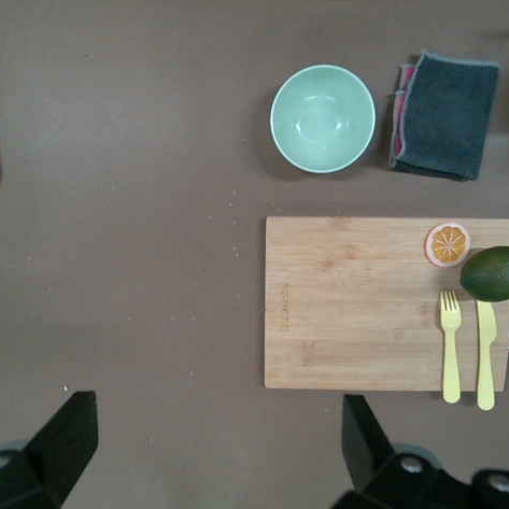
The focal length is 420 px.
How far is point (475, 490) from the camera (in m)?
0.097
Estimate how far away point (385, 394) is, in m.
0.585
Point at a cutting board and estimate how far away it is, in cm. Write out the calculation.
Position in the image: (389, 305)
Opposite edges: (392, 389), (394, 217)
Apparent size = sqrt((394 - 392)^2 + (389 - 217)^2) = 172 px
Actual size: about 23.7 cm
Depth = focal length * actual size / apparent size = 420 * 23.7 / 172 = 57.9 cm
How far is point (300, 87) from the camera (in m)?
0.487
